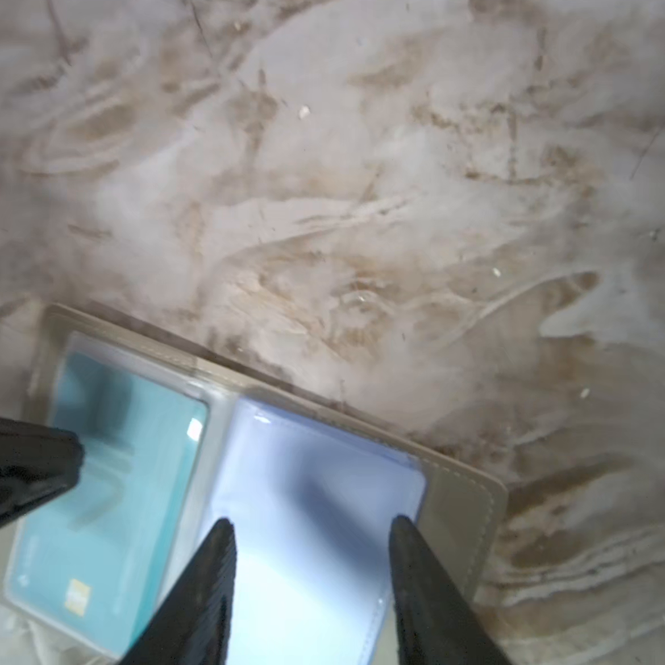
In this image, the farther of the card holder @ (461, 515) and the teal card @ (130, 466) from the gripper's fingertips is the teal card.
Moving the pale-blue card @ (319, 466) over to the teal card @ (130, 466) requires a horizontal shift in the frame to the left.
